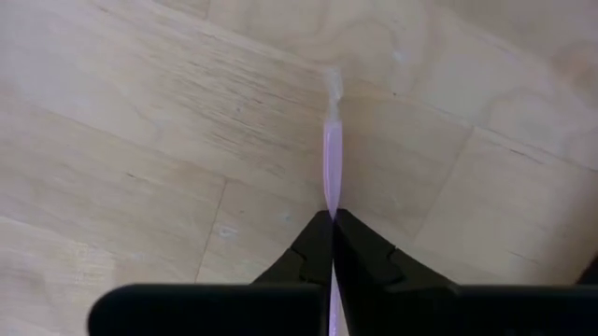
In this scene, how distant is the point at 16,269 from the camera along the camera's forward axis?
3.67 inches

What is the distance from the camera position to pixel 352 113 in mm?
77

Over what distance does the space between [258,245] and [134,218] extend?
1.44 inches

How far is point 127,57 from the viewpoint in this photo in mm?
74

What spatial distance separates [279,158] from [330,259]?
0.029 meters

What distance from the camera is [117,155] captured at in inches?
3.21

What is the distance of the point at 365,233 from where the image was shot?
3.27 inches

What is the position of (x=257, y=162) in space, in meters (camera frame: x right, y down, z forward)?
(-0.011, -0.002, 0.081)

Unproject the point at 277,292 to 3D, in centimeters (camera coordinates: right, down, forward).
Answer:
(-0.3, 1.4, 3.5)

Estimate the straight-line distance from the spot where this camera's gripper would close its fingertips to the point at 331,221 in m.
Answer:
0.022

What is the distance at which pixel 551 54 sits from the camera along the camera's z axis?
7.1cm

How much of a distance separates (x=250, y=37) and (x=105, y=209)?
0.208 ft

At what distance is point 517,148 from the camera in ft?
0.257

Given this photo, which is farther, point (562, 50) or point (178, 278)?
point (178, 278)

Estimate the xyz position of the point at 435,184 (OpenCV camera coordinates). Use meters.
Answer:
(0.037, 0.004, 0.082)

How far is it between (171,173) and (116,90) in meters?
0.025

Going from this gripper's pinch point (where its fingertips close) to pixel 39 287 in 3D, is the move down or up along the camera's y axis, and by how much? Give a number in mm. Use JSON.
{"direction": "down", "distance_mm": 18}

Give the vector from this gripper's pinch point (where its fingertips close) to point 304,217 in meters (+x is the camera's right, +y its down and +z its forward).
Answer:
(-0.009, -0.005, -0.023)

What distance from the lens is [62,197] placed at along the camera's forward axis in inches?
3.37

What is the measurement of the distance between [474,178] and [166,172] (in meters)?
0.083

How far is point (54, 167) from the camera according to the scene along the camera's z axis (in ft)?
0.272

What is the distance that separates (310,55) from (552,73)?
0.059 meters

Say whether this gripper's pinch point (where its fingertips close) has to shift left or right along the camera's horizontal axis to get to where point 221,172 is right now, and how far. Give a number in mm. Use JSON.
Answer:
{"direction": "left", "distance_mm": 32}
